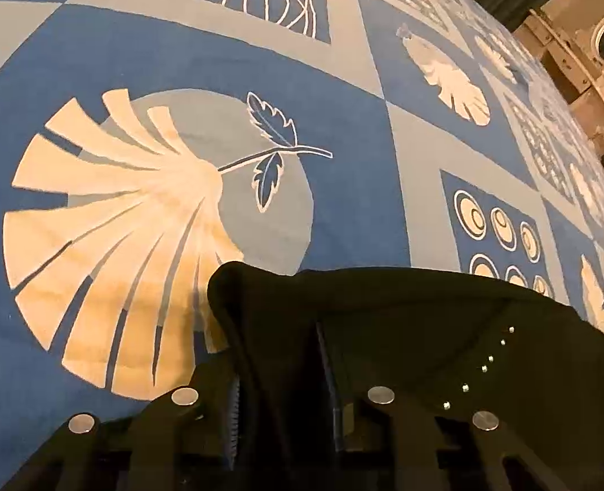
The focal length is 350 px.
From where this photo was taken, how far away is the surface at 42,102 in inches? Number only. 4.4
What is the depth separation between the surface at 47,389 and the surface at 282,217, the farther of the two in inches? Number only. 2.7
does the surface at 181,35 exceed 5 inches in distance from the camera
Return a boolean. true
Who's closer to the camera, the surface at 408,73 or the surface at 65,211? surface at 65,211
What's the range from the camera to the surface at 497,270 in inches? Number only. 8.3
